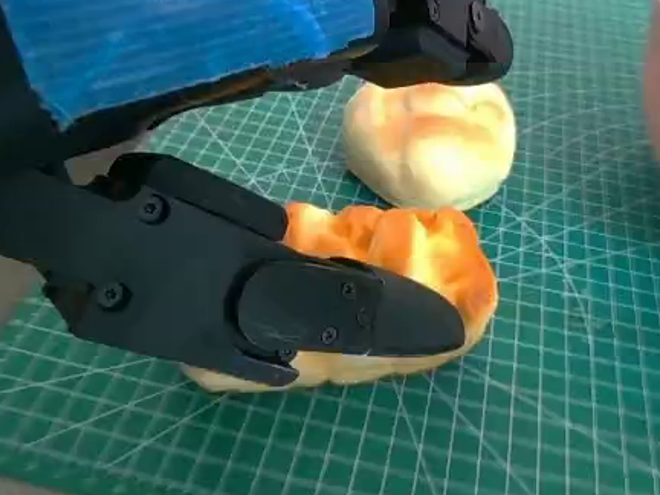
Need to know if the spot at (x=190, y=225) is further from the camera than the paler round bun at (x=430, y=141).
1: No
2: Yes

1

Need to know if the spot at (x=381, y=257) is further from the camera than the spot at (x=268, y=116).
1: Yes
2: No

2

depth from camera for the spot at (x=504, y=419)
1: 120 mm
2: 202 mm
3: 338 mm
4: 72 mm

2

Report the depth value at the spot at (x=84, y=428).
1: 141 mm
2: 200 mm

2

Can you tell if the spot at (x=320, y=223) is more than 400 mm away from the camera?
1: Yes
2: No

2

